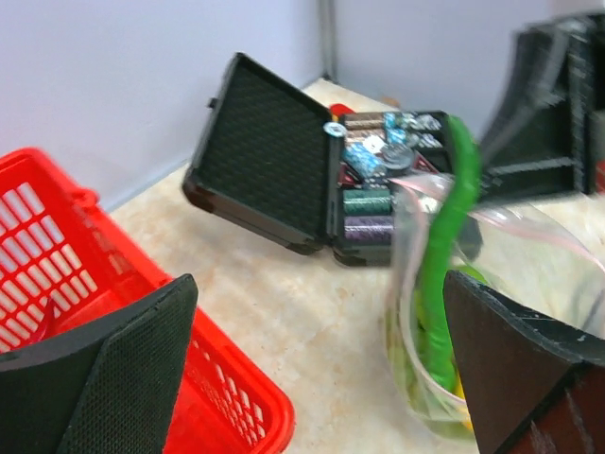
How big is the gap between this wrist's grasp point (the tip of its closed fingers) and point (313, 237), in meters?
0.412

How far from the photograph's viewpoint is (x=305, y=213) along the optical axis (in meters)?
0.610

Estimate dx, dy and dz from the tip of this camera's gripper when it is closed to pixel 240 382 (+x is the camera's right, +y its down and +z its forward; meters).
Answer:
(-0.050, 0.088, 0.134)

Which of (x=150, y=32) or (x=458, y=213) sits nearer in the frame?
(x=458, y=213)

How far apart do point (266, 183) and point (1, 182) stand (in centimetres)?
31.2

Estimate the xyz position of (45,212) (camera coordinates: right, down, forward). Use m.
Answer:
(-0.306, -0.017, 0.500)

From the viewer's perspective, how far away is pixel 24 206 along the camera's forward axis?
1.655ft

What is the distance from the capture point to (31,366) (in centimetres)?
6.8

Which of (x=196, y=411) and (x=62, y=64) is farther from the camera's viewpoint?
(x=62, y=64)

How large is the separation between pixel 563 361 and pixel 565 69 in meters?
0.210

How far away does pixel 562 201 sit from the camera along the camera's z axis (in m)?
0.653

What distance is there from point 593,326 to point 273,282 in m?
0.425

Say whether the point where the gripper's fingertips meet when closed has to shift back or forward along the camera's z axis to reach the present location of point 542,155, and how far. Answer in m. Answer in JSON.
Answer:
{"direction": "forward", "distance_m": 0.092}

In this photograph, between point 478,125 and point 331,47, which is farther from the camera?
point 331,47

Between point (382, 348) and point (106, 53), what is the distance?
601 millimetres

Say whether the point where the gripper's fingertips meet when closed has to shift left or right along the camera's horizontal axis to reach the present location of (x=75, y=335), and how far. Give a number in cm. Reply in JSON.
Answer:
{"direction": "left", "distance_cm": 5.8}

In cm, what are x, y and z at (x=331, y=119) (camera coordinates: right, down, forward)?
(5.6, -20.4, 77.7)

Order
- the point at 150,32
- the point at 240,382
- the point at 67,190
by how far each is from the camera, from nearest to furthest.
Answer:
the point at 240,382 < the point at 67,190 < the point at 150,32

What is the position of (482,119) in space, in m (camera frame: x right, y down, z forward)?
(0.371, -0.220, 0.819)

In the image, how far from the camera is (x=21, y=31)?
0.555m

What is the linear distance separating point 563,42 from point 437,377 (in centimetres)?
23.8

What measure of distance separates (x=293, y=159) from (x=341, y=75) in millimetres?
459

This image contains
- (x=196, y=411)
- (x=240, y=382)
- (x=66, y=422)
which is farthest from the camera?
(x=196, y=411)

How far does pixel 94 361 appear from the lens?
0.083 meters

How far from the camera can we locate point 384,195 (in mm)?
610

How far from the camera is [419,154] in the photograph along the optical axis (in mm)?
681

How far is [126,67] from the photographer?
67.6 centimetres
